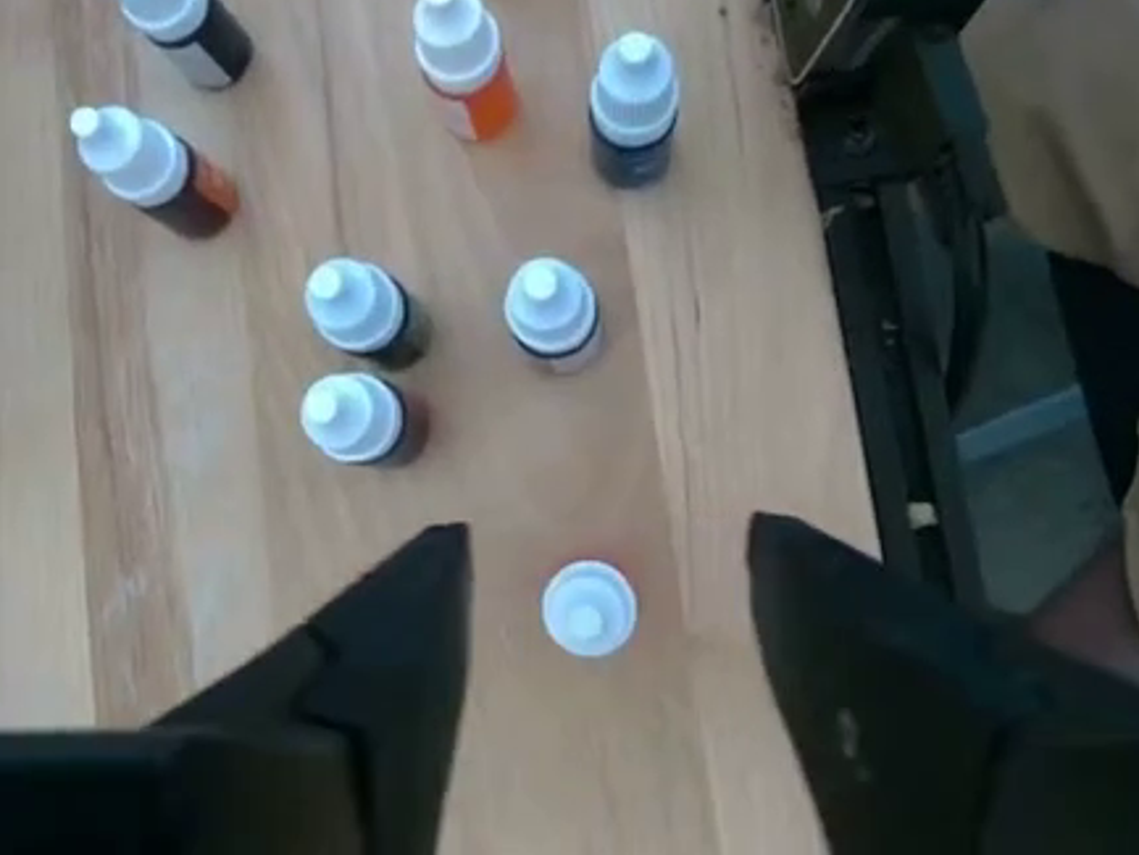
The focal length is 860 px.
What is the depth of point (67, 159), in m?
0.218
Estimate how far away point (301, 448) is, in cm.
20.3
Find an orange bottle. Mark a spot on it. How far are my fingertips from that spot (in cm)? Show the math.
Where the fingertips would meet: at (604, 541), depth ≈ 11.0 cm
Orange bottle: at (456, 51), depth ≈ 17.0 cm
Ahead = object depth − fingertip depth = 17.0 − 11.0 = 6.0 cm
Right of the fingertips ≈ -2.4 cm
Down from the fingertips ≈ -8.7 cm
Total distance = √(ahead² + right² + down²) = √(6.0² + (-2.4)² + (-8.7)²) = 10.8 cm
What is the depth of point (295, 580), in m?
0.200
